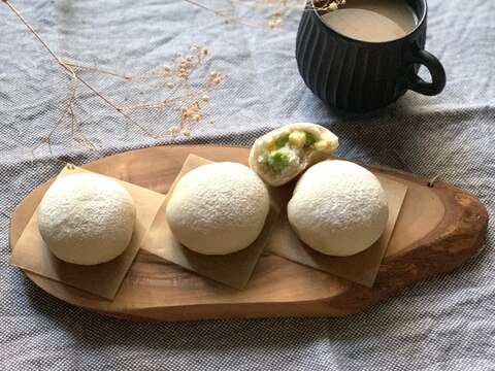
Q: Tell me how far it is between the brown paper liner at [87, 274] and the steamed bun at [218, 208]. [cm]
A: 12.0
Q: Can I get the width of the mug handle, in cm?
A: 3.5
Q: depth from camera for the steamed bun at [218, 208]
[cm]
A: 70.9
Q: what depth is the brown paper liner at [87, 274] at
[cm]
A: 72.2
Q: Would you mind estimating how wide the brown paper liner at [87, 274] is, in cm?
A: 10.8
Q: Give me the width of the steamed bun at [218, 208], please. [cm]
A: 8.3
